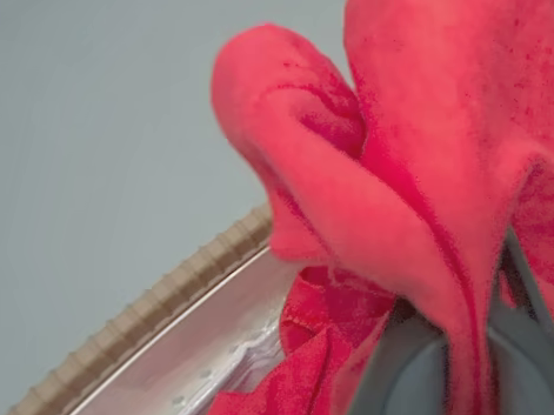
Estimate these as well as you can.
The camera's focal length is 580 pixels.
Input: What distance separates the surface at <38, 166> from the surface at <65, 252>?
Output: About 76 mm, straight-line.
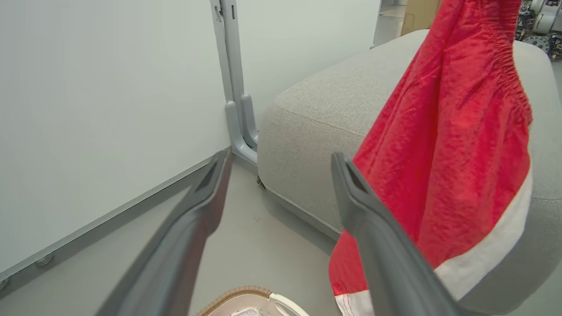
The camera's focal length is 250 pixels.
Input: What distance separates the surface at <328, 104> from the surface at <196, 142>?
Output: About 471 mm, straight-line.
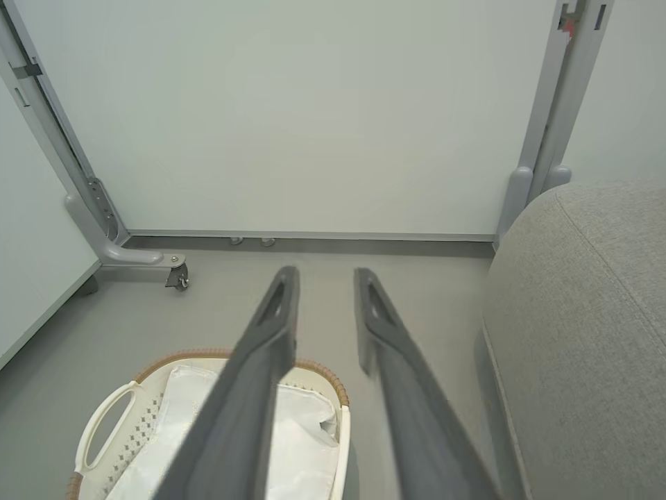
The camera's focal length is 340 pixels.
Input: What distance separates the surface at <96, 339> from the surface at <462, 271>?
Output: About 892 mm, straight-line.
